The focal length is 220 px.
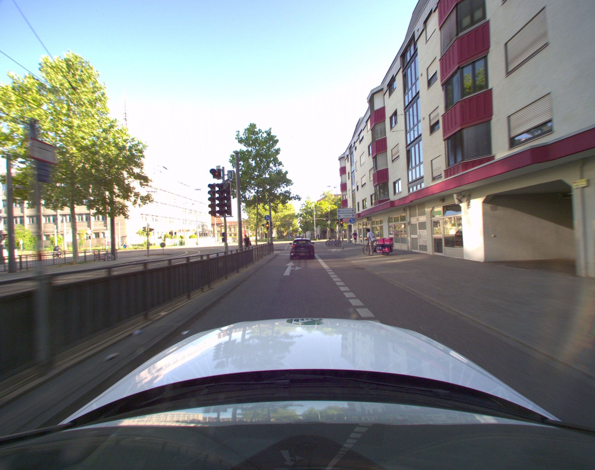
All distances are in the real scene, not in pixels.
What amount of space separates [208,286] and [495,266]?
10.4 m

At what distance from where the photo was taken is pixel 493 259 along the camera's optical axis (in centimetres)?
989

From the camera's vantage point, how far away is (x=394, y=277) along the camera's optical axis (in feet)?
25.9

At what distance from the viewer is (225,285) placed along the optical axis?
6696 millimetres

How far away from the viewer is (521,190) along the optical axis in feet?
29.6

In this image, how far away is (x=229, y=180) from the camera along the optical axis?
9512 millimetres

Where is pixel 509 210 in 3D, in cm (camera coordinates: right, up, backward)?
(925, 104, -993)

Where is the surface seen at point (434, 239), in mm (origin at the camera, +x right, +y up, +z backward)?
(8218, -325, -13735)

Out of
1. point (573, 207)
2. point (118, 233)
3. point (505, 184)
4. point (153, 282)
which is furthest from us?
point (118, 233)

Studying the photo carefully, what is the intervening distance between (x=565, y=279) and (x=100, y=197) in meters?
25.3

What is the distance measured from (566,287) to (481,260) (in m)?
5.01

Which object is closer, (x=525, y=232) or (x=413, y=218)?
(x=525, y=232)

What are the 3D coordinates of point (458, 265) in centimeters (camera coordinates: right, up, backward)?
(654, -132, -931)

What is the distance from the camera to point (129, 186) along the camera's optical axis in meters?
18.2

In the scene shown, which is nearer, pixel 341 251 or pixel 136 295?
pixel 136 295

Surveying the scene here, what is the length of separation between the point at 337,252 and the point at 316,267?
10.4 meters

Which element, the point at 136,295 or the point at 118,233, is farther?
the point at 118,233

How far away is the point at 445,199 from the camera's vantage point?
1236 cm

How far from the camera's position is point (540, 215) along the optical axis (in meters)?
9.94

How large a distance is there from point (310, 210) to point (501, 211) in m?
59.2

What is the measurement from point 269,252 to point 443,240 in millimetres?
12026

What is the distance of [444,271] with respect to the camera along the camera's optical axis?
836 cm

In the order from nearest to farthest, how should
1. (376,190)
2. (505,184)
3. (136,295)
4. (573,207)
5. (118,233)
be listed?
(136,295) < (573,207) < (505,184) < (376,190) < (118,233)
